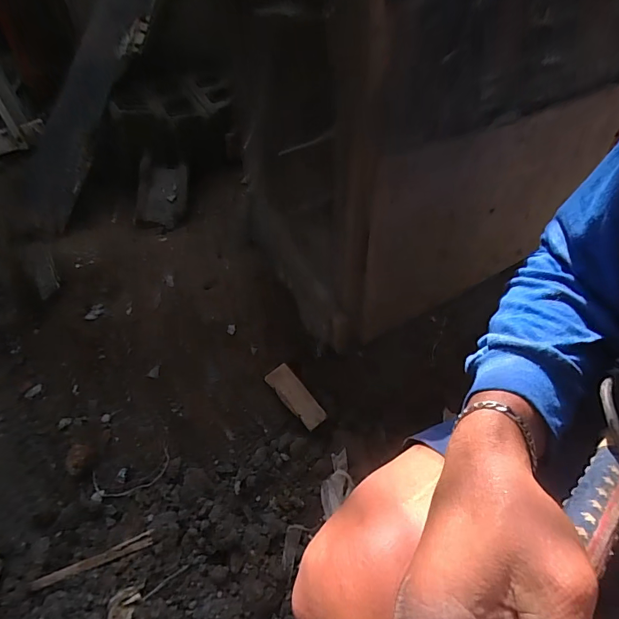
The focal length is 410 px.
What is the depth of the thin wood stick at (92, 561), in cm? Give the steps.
Edge pixels: (31, 590), (152, 537)
Physical span: about 17.1 cm
Apparent span = sqrt((152 - 31)^2 + (590 - 537)^2) = 132 px
Depth = focal length * physical span / apparent span = 410 * 17.1 / 132 = 53.1 cm
